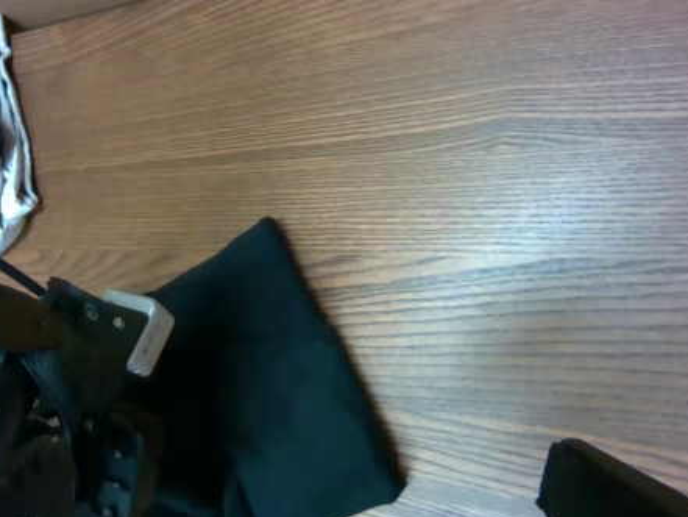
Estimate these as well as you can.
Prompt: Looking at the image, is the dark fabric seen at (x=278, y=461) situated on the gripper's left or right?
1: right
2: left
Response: 2

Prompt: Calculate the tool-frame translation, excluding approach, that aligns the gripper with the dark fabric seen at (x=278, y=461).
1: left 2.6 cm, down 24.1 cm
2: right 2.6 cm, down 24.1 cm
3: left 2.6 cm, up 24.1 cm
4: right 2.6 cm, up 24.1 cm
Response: 1

